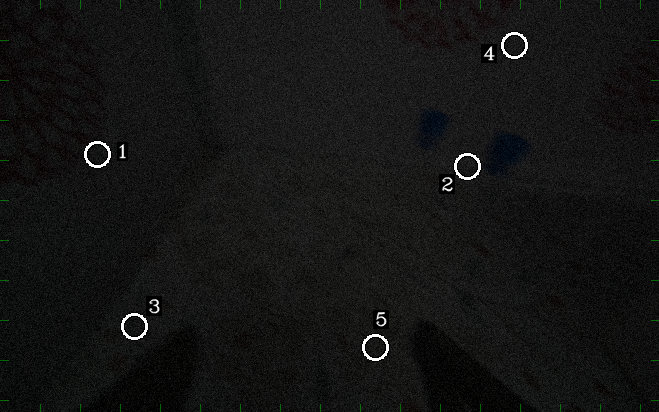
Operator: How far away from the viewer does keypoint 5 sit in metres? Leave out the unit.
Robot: 0.199
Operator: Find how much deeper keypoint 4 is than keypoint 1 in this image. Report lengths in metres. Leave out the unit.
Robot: 0.076
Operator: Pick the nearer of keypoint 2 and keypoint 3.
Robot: keypoint 3
